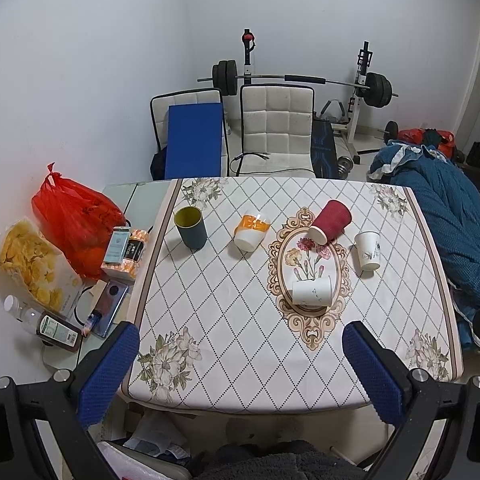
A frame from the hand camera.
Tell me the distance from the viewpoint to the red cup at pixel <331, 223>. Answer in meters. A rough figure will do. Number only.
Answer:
0.60
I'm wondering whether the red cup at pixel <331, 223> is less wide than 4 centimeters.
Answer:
No
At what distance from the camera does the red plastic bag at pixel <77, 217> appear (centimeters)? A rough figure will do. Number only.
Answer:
54
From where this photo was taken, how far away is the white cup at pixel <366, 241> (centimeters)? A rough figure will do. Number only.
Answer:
57
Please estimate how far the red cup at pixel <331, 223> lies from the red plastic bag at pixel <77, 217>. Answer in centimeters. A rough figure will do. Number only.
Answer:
66
